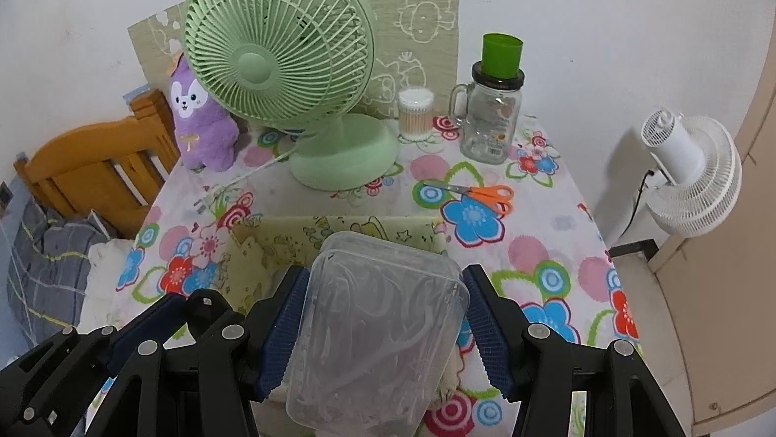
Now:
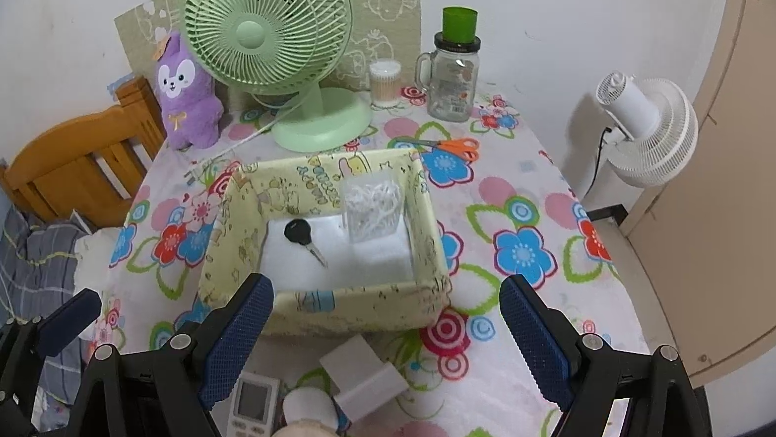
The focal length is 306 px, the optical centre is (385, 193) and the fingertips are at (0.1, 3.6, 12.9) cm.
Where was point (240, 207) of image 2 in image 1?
[241, 263]
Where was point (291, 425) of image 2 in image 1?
out of view
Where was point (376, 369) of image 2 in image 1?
out of view
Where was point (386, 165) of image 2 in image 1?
[404, 233]
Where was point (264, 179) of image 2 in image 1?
[269, 234]
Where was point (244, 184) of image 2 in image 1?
[246, 239]
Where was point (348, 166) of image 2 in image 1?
[361, 231]
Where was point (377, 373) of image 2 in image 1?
out of view
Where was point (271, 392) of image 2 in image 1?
out of view
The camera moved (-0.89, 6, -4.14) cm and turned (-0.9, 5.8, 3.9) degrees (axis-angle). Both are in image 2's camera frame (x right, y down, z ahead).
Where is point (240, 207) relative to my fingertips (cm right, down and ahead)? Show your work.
In image 1: (241, 263)
Lens distortion: too large to triangulate
Estimated depth ≈ 29.2 cm
Right of the camera ≈ -15.0 cm
Down from the camera ≈ 1.5 cm
Offset = (right, down, depth) - fingertips = (-15.0, 1.5, 29.2) - (0.1, 3.6, 12.9) = (-15.1, -2.1, 16.3) cm
Between the fingers? no
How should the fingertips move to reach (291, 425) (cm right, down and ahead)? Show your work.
In image 1: out of view, so can't triangulate
Estimated depth ≈ 19.5 cm
Right of the camera ≈ -8.0 cm
Down from the camera ≈ 19.7 cm
Offset = (right, down, depth) - fingertips = (-8.0, 19.7, 19.5) - (0.1, 3.6, 12.9) = (-8.1, 16.1, 6.6) cm
Between the fingers? no
